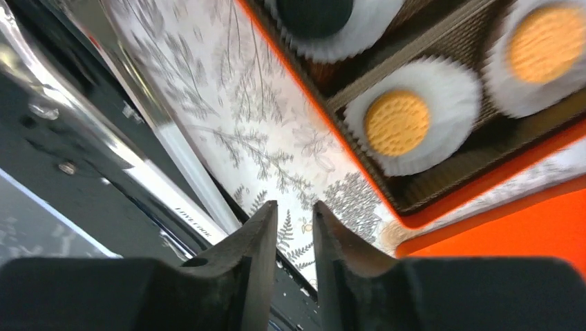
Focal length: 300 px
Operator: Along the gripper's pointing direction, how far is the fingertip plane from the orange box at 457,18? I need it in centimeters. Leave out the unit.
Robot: 8.5
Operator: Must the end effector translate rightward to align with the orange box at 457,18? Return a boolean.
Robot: True
